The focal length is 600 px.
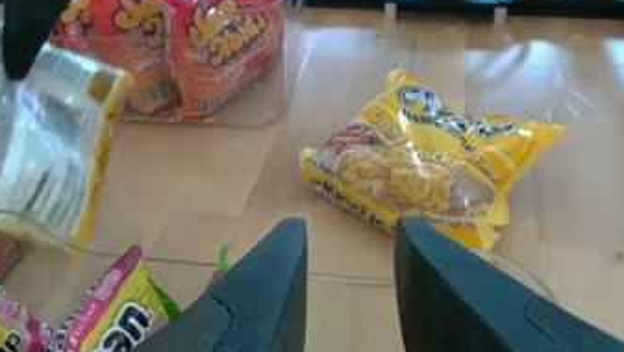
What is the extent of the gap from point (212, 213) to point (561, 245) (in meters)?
0.222

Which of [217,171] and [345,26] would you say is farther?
[345,26]

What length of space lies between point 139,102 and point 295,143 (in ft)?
0.448

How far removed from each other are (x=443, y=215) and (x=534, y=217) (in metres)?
0.075

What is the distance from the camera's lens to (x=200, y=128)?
482 mm

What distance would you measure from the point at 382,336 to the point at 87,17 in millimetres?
329

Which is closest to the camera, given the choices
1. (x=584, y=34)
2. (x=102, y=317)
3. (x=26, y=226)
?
(x=102, y=317)

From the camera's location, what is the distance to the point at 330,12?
0.627 m

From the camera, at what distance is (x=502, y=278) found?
0.269 feet

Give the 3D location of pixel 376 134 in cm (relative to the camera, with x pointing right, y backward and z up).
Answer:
(4.3, -40.2, 2.8)

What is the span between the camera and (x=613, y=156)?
42.9cm

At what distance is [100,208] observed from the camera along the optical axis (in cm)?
41.6

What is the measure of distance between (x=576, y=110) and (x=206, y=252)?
30.7cm

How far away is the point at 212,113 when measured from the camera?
1.583ft

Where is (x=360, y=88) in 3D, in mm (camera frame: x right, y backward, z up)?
(41, -515, 76)

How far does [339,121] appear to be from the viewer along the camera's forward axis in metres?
0.479

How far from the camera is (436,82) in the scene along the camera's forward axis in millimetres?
513

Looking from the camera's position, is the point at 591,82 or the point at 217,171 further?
the point at 591,82

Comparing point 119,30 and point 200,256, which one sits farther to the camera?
point 119,30

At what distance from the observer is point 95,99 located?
1.066 feet

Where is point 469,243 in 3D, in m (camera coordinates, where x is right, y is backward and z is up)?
(0.089, -0.347, -0.038)

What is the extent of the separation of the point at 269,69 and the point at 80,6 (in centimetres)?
16.0

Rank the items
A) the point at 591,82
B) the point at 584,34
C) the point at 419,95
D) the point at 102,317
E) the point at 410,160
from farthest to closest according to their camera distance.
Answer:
the point at 584,34 → the point at 591,82 → the point at 419,95 → the point at 410,160 → the point at 102,317
